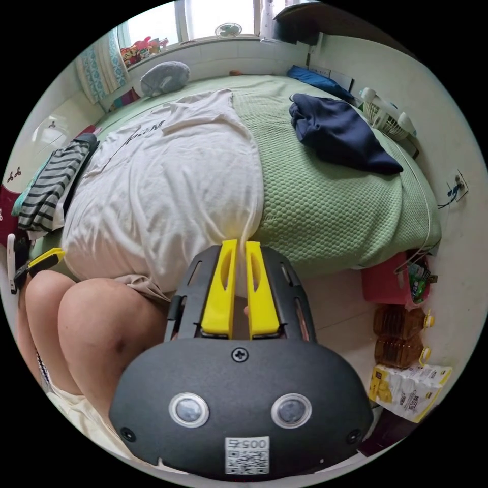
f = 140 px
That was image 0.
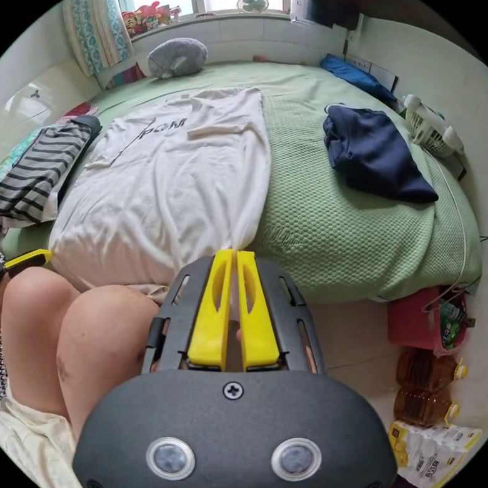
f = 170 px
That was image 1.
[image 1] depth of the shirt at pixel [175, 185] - 0.32 meters
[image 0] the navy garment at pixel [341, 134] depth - 0.20 meters
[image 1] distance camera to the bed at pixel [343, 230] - 0.28 meters
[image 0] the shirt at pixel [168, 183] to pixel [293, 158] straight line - 0.24 meters
